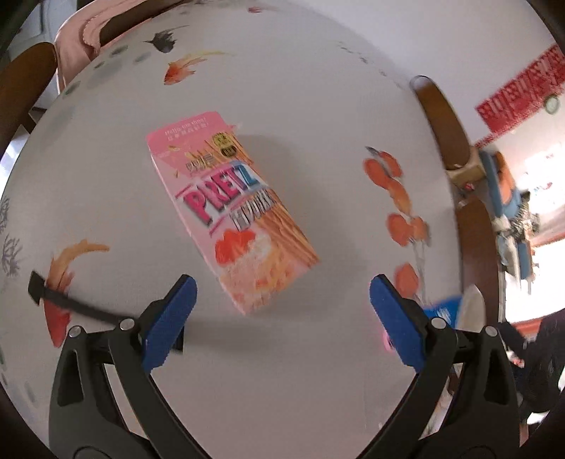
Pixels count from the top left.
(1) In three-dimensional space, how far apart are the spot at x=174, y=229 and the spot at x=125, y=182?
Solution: 2.8 in
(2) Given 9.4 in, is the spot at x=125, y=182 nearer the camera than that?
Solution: yes
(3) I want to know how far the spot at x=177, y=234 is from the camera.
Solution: 7.0 in
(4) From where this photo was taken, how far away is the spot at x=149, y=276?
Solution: 6.1 in
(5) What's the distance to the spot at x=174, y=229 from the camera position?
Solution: 7.0 in
